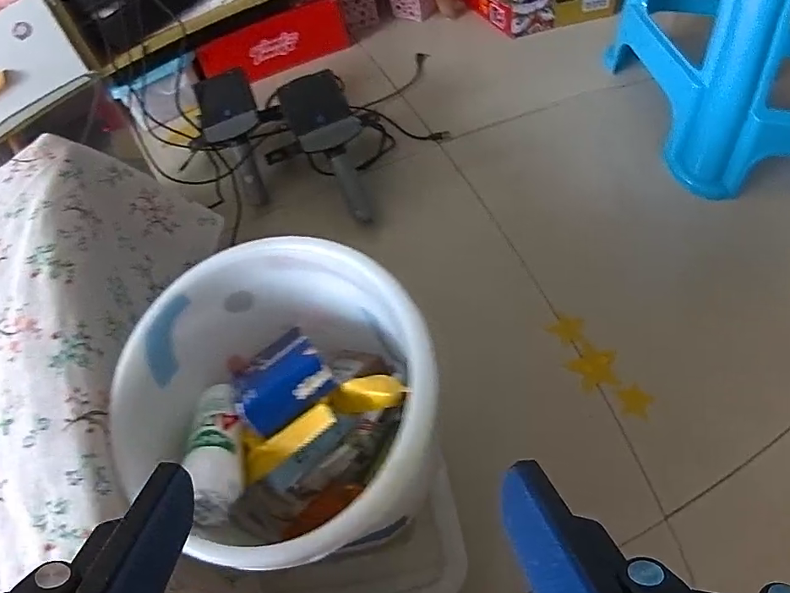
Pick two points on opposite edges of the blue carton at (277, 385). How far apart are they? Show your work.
Physical span ~ 5.8 cm
Endpoints: (240, 413), (319, 355)
Apparent span = sqrt((319 - 240)**2 + (413 - 355)**2) = 98 px
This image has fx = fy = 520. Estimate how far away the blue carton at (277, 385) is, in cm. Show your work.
Distance = focal length * physical span / apparent span = 520 * 5.8 / 98 = 30.8 cm
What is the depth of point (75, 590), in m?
0.068
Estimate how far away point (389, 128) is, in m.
0.775
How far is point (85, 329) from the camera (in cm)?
31.1
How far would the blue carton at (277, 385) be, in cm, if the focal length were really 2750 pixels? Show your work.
Distance = focal length * physical span / apparent span = 2750 * 5.8 / 98 = 162.8 cm
